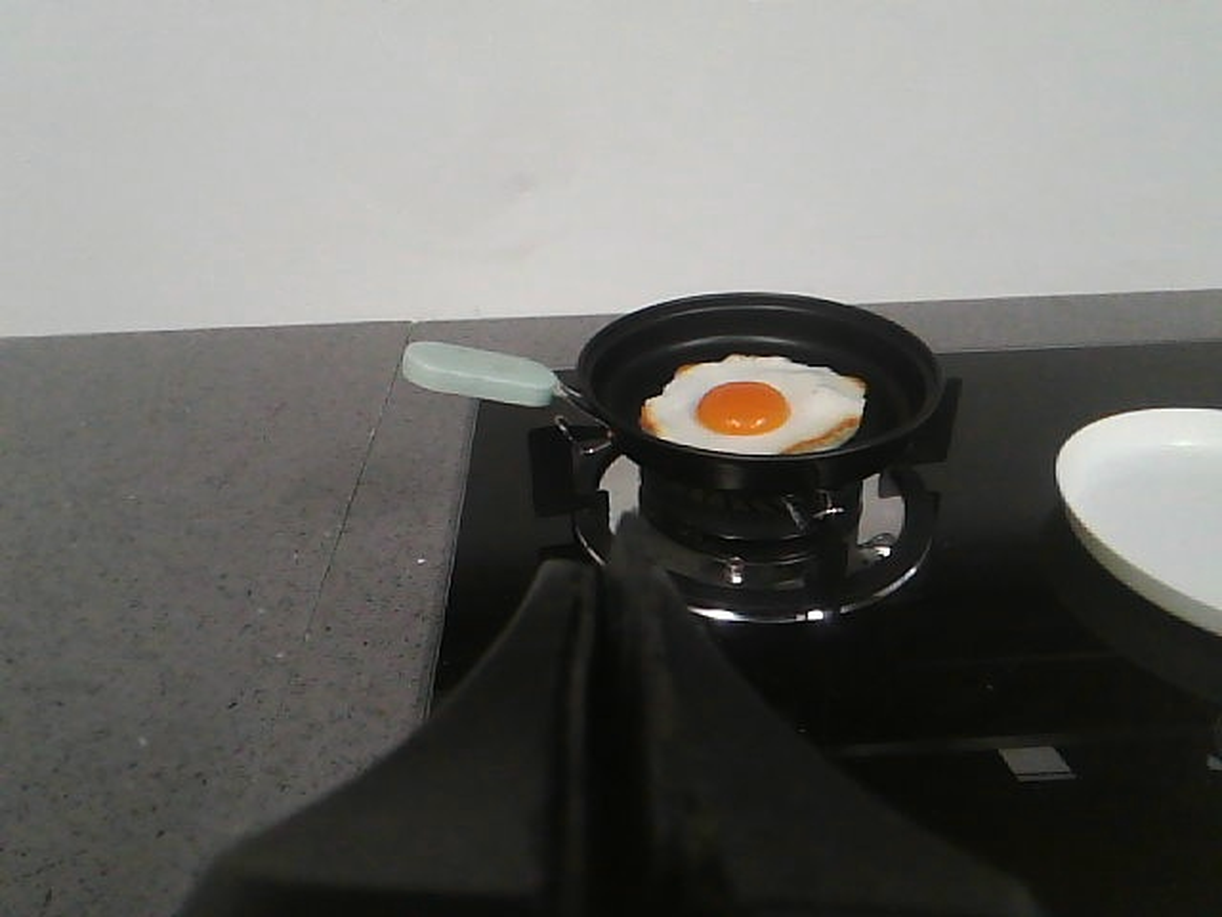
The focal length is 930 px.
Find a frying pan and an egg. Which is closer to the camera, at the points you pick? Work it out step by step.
Frying pan: pixel (625, 363), depth ≈ 47.7 cm
Egg: pixel (749, 405), depth ≈ 42.1 cm
Depths: 42.1 < 47.7
Closer to the camera: egg
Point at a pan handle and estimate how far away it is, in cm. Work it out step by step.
Location: (443, 367)
Edge pixels: (404, 360), (560, 387)
Span in the image = √((560 - 404)² + (387 - 360)²) = 158 px
True span ≈ 6.5 cm
Depth = focal length × true span / span in the image = 930 × 6.5 / 158 = 38.3 cm
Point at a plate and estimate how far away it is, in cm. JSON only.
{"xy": [1138, 472], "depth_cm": 48.8}
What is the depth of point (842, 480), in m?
0.38
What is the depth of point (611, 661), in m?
0.11
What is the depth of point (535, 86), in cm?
63.4
